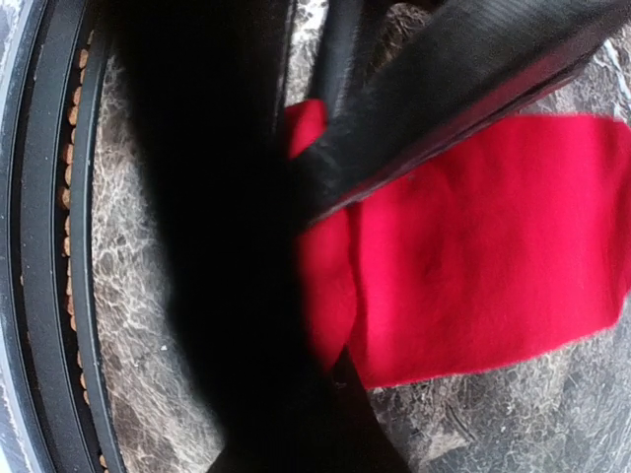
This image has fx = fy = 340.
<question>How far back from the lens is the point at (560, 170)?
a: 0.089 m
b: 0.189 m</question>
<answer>a: 0.089 m</answer>
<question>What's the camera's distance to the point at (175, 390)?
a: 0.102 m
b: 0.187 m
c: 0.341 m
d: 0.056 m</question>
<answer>a: 0.102 m</answer>
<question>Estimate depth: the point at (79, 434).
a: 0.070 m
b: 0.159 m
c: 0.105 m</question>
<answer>c: 0.105 m</answer>
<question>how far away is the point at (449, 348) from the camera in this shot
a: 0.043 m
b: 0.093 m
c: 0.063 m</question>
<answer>b: 0.093 m</answer>
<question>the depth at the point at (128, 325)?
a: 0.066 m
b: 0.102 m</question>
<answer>b: 0.102 m</answer>
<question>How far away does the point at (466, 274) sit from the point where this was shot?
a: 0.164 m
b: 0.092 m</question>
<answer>b: 0.092 m</answer>
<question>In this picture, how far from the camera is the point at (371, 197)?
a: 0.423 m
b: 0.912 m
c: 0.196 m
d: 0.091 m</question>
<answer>d: 0.091 m</answer>
